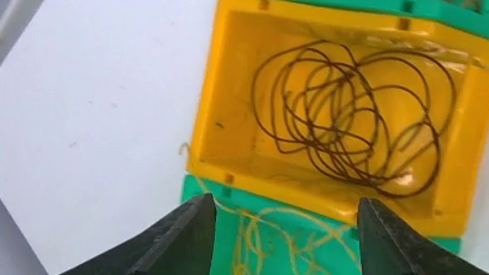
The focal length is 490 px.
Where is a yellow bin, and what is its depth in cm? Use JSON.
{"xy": [238, 154], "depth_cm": 35.3}
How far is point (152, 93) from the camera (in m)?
0.426
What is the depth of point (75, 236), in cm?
46.9
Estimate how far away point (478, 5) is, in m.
0.285
